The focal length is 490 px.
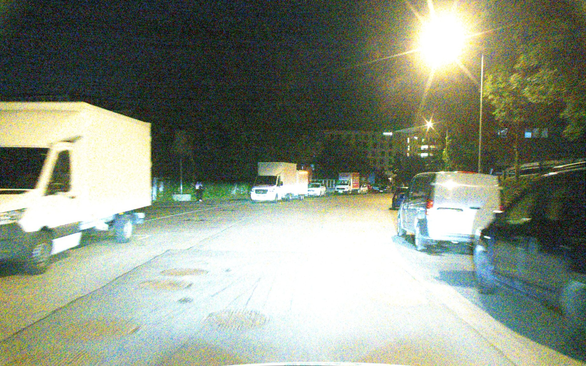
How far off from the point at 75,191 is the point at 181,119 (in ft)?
93.0

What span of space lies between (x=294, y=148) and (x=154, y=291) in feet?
157

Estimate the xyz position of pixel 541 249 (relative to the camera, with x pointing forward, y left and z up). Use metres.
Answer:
(5.71, -2.83, -0.77)

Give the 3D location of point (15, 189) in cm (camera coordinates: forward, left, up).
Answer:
(793, 455, -14)

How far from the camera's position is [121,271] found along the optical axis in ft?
28.9

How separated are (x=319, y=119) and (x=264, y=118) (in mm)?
13534

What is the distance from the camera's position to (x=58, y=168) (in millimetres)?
8861

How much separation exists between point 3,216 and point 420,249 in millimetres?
8757

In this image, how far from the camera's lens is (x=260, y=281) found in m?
8.01

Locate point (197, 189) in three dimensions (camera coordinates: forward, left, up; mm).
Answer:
(36650, 7505, -690)

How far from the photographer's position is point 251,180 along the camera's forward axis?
44.1 m

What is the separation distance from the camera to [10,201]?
775 centimetres

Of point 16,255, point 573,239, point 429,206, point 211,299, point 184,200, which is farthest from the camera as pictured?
point 184,200

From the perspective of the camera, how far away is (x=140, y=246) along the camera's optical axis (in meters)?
12.4

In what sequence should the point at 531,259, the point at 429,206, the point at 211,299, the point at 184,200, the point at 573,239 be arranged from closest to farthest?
the point at 573,239 < the point at 531,259 < the point at 211,299 < the point at 429,206 < the point at 184,200

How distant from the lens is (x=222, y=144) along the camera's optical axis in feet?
151

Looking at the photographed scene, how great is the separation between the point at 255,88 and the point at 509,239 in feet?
125

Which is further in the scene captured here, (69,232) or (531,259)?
(69,232)

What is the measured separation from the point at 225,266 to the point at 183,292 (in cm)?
253

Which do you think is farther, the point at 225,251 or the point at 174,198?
the point at 174,198

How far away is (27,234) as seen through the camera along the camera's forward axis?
766cm

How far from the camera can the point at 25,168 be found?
30.7 ft

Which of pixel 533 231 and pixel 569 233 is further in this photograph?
pixel 533 231
